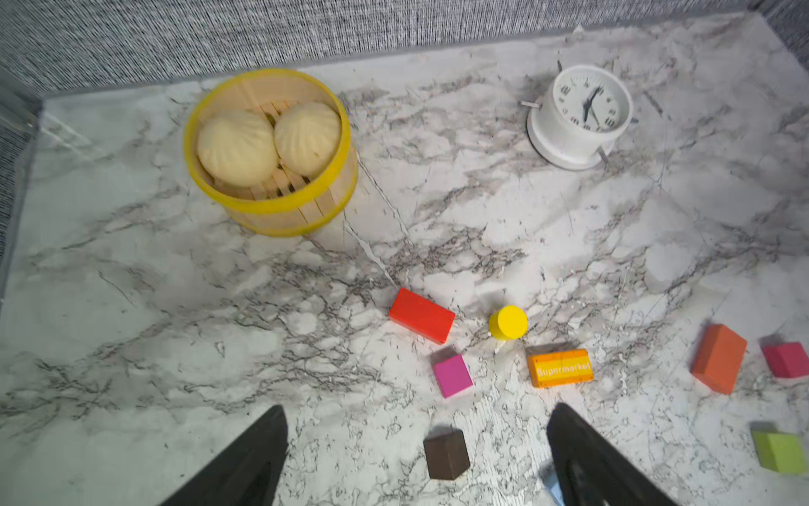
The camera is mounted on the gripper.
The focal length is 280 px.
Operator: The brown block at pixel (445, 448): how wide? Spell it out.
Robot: Four centimetres
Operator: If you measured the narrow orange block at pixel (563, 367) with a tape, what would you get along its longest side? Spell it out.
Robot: Six centimetres
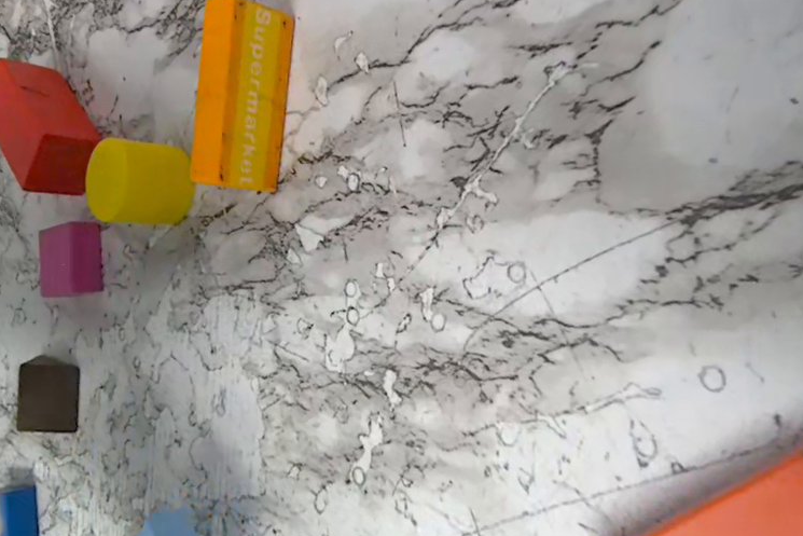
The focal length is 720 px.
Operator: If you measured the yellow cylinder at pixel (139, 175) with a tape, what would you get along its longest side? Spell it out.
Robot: Four centimetres
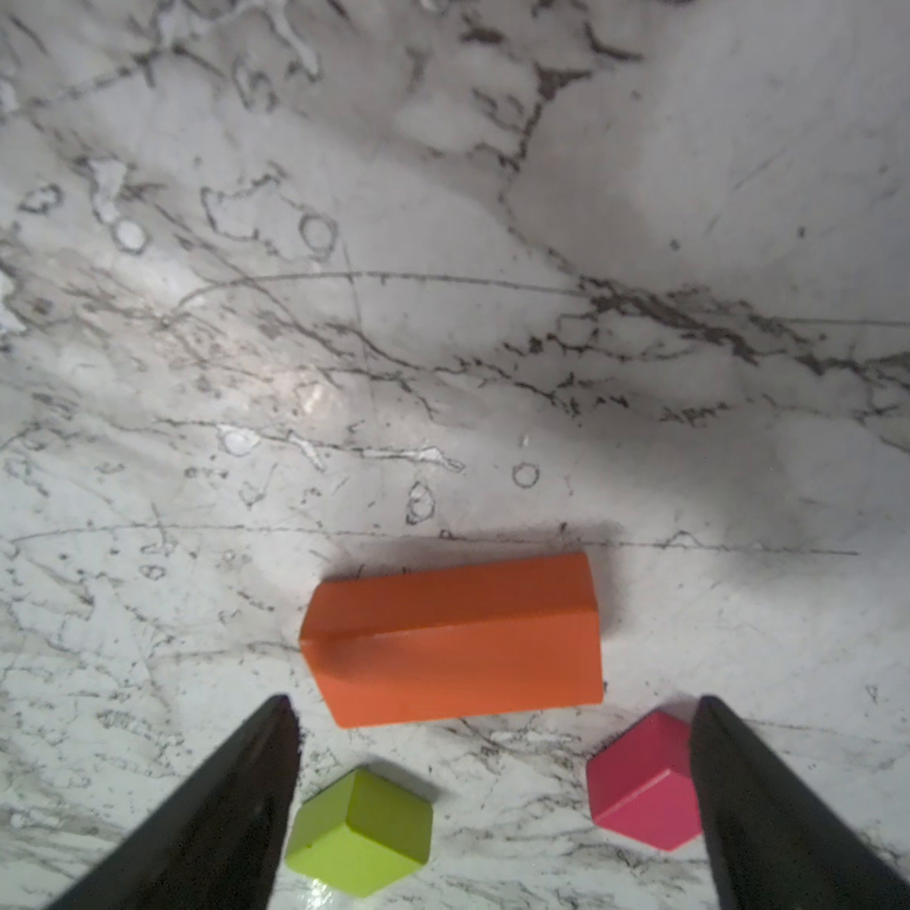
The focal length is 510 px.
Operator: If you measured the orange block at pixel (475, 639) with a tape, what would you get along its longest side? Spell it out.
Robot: Six centimetres
